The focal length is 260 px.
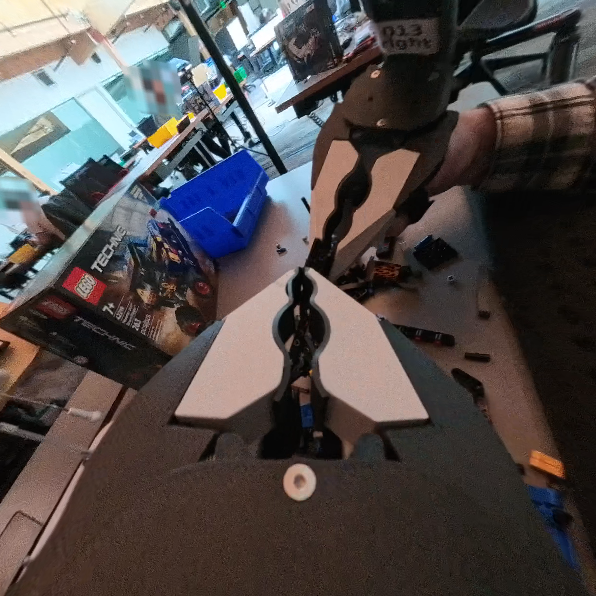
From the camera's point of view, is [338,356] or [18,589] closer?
[18,589]

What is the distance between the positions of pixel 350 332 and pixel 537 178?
26.2 centimetres

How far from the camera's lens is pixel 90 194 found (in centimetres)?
250.4

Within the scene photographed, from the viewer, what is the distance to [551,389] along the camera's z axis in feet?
0.520

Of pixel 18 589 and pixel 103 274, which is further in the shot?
pixel 103 274

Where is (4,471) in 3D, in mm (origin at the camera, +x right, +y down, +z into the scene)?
(-1066, 631, 980)

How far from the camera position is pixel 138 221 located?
0.356 meters

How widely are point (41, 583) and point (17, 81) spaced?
25.777ft

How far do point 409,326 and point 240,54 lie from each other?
6.217 meters

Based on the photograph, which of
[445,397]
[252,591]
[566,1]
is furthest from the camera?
[566,1]

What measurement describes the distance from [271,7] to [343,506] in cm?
682.3

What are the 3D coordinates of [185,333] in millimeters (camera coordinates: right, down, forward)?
(-140, 44, 332)

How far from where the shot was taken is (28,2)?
166.05 inches

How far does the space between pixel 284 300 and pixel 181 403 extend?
0.052 meters

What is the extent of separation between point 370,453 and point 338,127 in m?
0.211

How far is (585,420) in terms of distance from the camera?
141mm

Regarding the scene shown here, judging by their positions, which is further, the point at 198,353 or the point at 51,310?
the point at 51,310

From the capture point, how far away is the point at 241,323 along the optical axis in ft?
0.309

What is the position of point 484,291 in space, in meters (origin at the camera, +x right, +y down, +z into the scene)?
(0.160, -0.005, 0.224)

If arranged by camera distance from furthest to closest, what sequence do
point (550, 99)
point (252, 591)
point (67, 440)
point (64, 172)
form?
point (64, 172)
point (67, 440)
point (550, 99)
point (252, 591)

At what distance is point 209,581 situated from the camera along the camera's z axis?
0.039m

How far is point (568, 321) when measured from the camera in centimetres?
17.0

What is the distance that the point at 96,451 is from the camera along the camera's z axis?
0.192 feet
